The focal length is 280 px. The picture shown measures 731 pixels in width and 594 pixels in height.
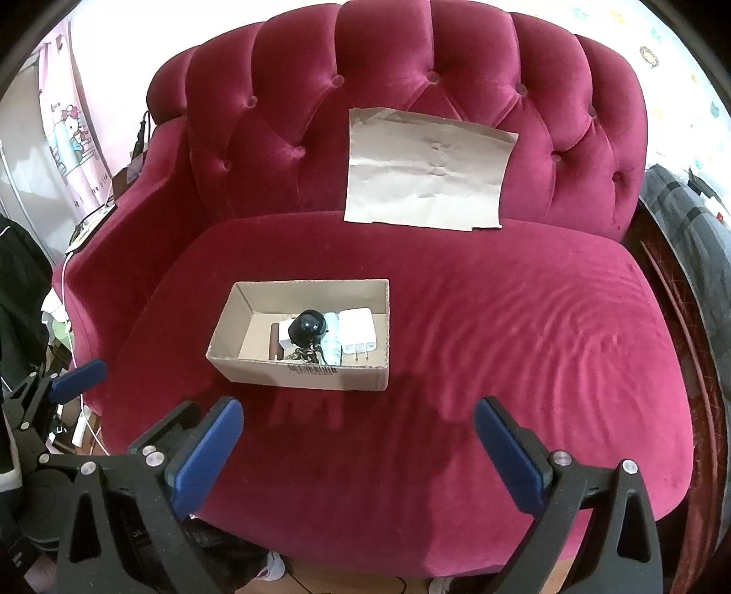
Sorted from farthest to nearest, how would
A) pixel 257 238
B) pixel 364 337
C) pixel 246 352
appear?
1. pixel 257 238
2. pixel 246 352
3. pixel 364 337

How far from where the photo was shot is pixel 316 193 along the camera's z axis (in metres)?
0.556

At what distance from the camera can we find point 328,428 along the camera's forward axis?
0.992ft

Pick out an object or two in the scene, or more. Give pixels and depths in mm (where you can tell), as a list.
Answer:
- white plug adapter [359,336]: 339 mm
- pale bottle [332,344]: 345 mm
- black round gadget [309,323]: 332 mm
- creased brown paper sheet [430,169]: 479 mm
- open cardboard box [229,363]: 301 mm
- grey patterned fabric [690,220]

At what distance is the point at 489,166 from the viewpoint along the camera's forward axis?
0.450m

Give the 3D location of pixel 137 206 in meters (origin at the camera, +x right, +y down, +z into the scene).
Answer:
(-0.462, -0.223, 0.406)

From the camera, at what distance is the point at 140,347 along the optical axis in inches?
15.35

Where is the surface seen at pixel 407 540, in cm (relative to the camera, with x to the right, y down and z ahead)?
(4.6, 23.4, 22.0)

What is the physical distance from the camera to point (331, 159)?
1.641ft

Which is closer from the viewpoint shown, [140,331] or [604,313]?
[604,313]

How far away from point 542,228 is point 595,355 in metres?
0.298

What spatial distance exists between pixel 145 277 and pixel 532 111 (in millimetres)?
843

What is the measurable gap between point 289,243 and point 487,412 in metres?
0.483

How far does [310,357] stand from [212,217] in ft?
1.699

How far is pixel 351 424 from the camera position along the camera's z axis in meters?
0.304

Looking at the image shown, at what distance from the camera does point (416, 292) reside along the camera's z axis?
0.411 m

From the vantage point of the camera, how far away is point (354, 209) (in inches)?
20.62

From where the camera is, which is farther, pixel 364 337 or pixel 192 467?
pixel 364 337
